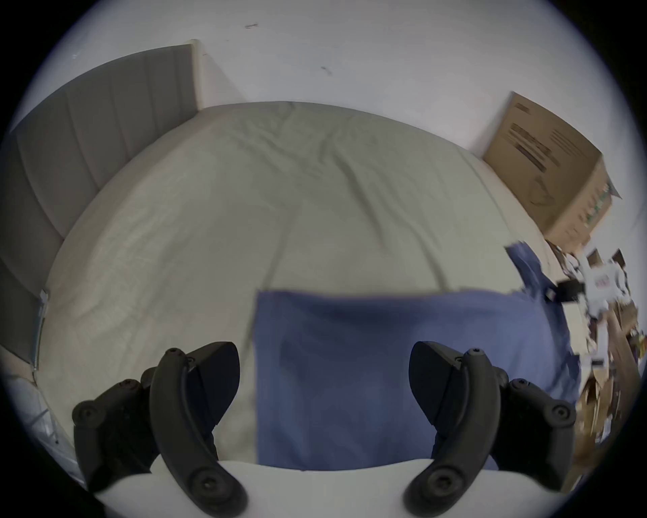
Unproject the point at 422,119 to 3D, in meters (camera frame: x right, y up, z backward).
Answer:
(0.466, 0.661, -0.669)

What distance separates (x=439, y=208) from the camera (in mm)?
300

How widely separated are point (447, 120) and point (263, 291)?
1.078 m

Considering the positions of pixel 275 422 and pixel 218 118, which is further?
pixel 218 118

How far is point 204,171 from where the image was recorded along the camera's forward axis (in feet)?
0.902

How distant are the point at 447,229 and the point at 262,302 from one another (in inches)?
11.41

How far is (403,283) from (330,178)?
7.81 inches

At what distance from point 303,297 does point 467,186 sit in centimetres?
52.1

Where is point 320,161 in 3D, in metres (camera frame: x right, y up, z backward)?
(-0.006, 0.182, -0.324)

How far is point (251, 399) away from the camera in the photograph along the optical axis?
0.119m

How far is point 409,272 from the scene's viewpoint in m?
0.209

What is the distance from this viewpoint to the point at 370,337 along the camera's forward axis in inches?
6.34

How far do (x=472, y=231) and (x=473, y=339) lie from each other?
0.693 ft

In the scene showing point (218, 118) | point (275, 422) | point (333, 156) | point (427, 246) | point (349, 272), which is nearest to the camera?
point (275, 422)

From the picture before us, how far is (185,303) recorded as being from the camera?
0.503 feet

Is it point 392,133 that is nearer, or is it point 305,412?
point 305,412

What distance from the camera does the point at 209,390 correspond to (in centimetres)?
5.7

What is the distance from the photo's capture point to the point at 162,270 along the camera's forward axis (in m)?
0.166

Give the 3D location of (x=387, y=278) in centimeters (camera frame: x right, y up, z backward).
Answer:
(6.9, -2.0, -20.1)

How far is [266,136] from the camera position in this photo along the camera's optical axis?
1.227ft

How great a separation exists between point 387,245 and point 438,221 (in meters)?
0.130

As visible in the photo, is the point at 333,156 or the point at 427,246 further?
the point at 333,156

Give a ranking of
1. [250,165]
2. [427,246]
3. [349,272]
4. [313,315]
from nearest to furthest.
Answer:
[313,315], [349,272], [427,246], [250,165]
